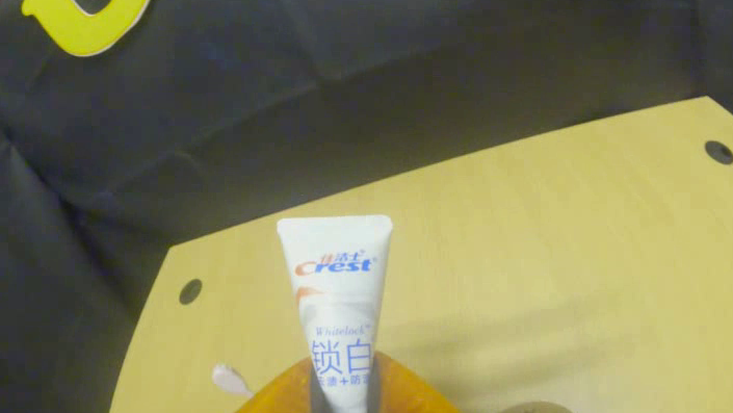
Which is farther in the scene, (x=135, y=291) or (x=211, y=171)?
(x=135, y=291)

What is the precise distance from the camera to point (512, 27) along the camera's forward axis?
35.5 cm

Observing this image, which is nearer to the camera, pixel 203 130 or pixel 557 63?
pixel 557 63

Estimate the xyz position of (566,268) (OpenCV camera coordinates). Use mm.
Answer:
(213, 71, 303)

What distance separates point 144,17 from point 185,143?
273 millimetres

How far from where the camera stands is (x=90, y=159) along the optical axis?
543 millimetres

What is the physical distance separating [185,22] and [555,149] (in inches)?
22.93

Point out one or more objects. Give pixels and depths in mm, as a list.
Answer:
- table (610, 258): 283 mm
- toothpaste (338, 311): 122 mm

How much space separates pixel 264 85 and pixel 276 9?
13.3 centimetres

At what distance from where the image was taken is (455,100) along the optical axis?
0.452 m

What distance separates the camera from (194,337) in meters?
0.419

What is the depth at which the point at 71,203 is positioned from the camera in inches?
25.64

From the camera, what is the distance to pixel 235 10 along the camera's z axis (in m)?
0.354

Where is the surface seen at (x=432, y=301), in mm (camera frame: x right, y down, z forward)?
(73, 116, 347)

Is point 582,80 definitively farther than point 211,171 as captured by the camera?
No

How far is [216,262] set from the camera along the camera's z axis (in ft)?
1.811

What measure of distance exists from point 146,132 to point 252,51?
0.916ft

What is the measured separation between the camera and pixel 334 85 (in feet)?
1.459
